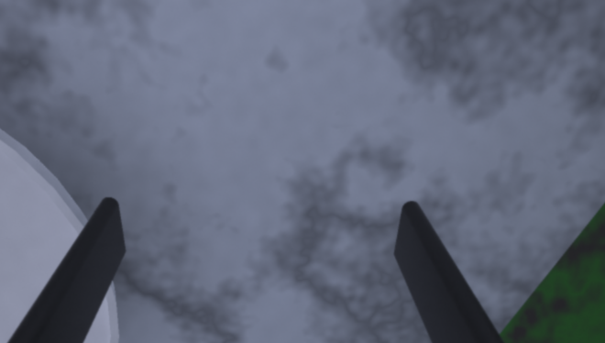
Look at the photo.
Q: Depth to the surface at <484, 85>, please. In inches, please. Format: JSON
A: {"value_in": 7.0}
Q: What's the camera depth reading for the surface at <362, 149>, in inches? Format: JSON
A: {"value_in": 7.3}
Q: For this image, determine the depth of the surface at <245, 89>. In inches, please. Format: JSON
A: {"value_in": 6.7}
